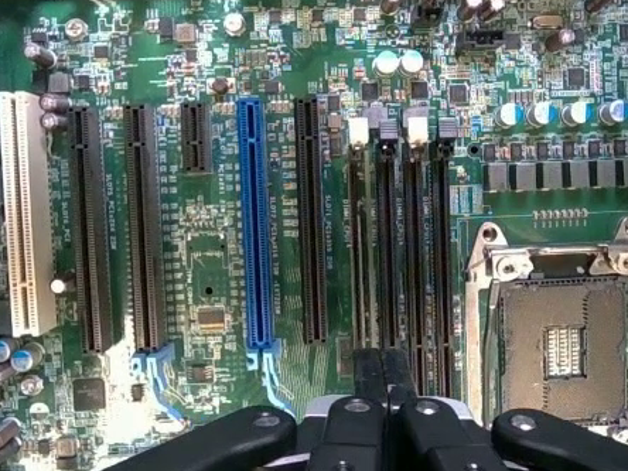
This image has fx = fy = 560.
From where the picture was taken, point (374, 256) is about 21.2 centimetres away.
In camera coordinates, point (140, 350) has a depth of 20.9 centimetres.
Point (317, 178) has a depth from the camera of 20.8 centimetres.
